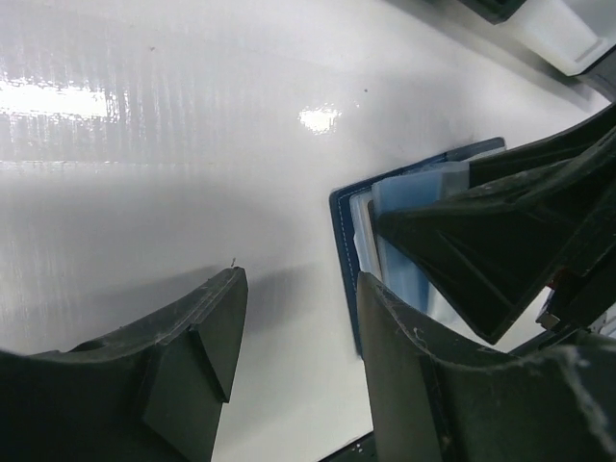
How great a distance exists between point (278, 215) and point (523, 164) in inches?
5.34

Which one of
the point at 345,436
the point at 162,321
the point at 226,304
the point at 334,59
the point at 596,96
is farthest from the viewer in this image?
the point at 596,96

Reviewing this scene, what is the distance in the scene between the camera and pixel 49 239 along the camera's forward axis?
12.5 centimetres

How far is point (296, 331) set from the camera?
7.65 inches

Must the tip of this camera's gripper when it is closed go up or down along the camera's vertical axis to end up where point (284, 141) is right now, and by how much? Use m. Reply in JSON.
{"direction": "up", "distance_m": 0.059}

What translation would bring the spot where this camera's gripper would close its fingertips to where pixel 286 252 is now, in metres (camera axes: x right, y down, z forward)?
(-0.008, -0.007, 0.034)

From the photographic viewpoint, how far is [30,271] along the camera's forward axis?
12.3 centimetres

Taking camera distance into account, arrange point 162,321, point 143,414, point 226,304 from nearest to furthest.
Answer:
point 143,414
point 162,321
point 226,304

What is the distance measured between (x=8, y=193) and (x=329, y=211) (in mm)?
132

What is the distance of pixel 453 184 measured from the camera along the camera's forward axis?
21.2 centimetres

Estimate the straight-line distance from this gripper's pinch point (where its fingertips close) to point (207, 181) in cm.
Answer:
5.5

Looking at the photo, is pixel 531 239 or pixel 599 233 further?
pixel 531 239

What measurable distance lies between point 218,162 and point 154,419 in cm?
11.2

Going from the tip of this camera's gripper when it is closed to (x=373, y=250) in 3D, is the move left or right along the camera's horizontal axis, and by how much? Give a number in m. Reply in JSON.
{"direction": "right", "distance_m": 0.039}

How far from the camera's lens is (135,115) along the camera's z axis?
136 mm

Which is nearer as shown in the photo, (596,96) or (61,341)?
(61,341)

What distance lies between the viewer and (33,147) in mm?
119

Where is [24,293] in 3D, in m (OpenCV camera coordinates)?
(-0.095, 0.019, 0.123)

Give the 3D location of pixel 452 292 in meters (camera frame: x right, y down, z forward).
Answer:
(0.067, 0.027, 0.179)

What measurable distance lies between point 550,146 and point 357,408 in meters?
0.18

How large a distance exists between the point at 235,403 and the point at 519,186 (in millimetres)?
160

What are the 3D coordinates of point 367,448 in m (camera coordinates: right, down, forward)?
(0.036, 0.138, 0.242)

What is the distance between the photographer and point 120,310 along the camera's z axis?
141 mm

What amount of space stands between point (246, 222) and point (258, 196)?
0.042ft

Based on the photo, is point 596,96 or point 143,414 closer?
point 143,414

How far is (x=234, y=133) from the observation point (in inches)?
6.29

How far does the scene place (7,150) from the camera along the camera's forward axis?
0.12 m
